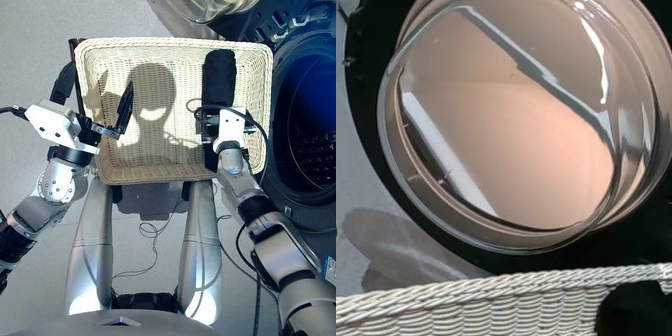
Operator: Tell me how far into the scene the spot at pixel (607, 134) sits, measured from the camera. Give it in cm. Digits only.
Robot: 36.4
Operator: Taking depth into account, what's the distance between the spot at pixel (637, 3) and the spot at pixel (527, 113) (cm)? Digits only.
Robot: 12.3
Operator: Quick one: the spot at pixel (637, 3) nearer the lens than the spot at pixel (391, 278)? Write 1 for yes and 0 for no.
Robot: 1
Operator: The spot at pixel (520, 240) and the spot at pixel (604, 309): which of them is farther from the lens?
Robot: spot at pixel (520, 240)
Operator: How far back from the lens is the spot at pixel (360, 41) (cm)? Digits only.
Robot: 41.9
